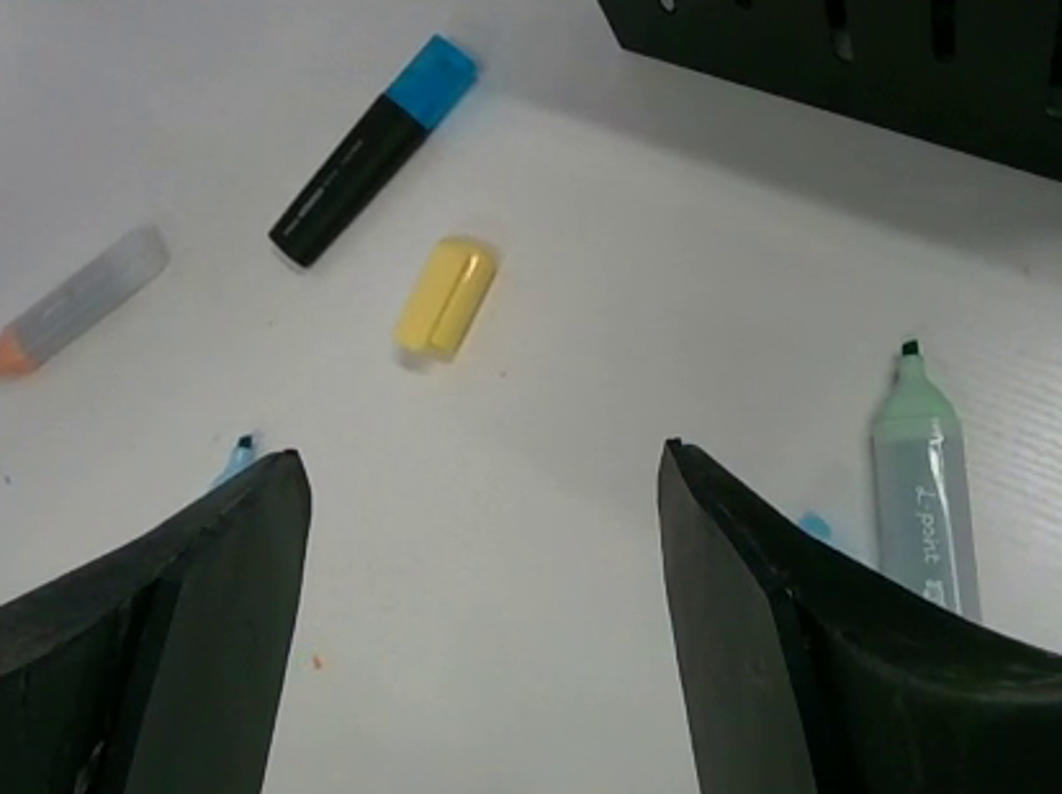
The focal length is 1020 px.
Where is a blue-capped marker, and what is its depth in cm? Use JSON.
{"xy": [441, 75], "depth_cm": 39.3}
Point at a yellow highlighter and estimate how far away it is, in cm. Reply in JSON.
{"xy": [456, 276], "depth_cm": 35.7}
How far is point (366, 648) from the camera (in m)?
0.337
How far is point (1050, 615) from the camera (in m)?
0.267
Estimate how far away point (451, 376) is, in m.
0.361
